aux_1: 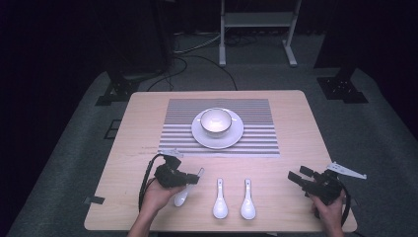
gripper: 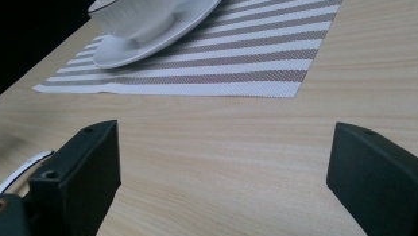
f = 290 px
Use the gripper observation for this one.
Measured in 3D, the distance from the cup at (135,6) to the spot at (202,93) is 145 mm.
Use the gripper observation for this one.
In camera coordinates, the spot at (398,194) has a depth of 68 mm.
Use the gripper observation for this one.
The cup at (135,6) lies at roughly 306 mm from the camera.
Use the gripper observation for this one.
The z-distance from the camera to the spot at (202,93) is 230 mm.
